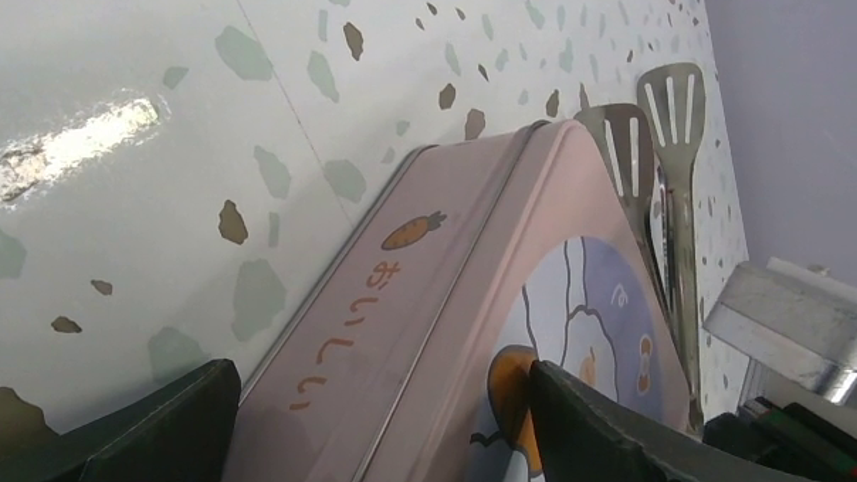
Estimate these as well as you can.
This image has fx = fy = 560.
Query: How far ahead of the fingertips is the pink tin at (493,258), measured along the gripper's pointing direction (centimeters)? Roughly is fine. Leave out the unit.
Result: 2
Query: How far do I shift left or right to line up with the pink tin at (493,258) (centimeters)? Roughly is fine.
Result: right: 3
